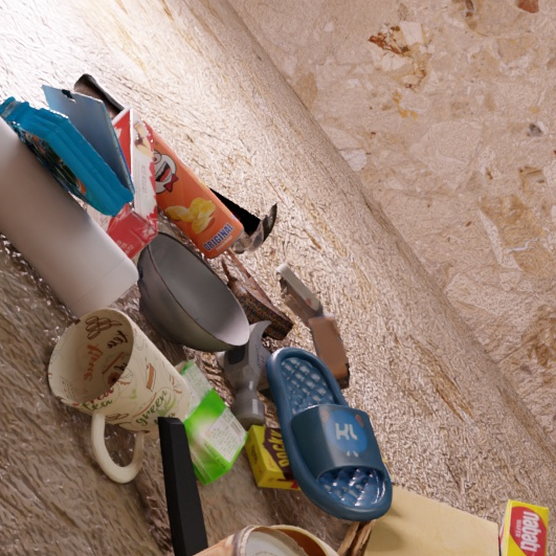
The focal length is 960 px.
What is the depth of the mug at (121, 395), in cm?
74.3
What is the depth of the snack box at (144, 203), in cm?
103.7
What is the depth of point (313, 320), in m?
1.168
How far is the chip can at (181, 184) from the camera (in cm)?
121.0
